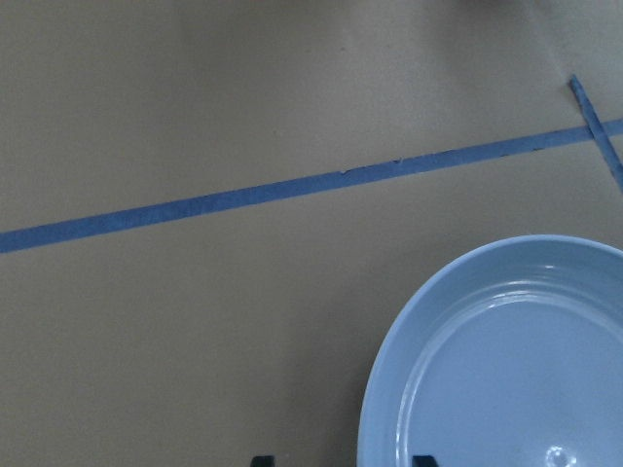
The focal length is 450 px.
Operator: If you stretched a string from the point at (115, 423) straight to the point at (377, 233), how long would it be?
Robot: around 13.8 cm
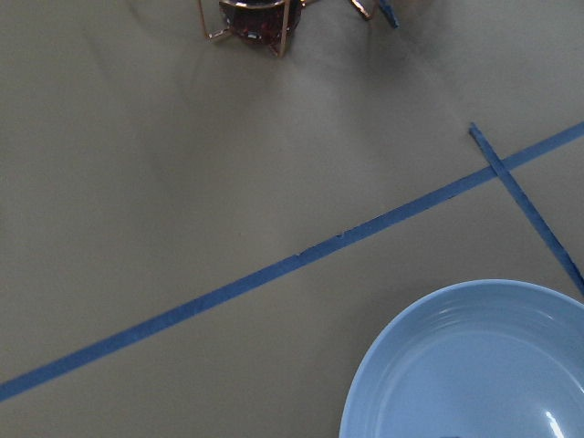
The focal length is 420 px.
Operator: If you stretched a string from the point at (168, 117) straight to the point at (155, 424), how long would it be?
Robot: around 19.8 cm
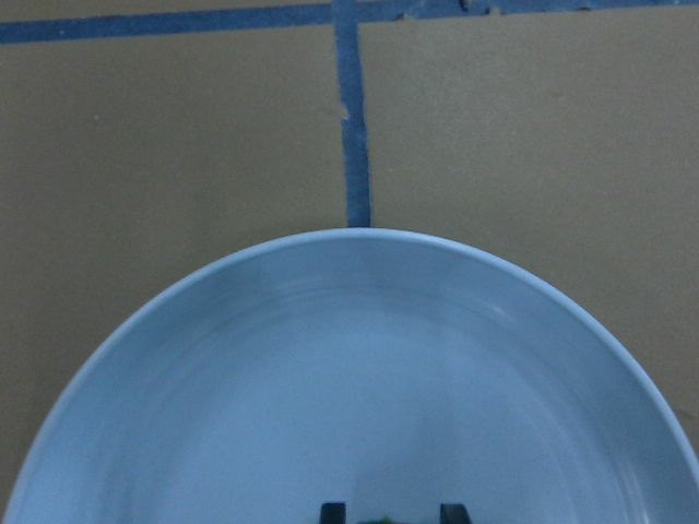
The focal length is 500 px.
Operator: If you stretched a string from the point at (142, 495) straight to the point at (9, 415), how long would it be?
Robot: around 5.5 cm
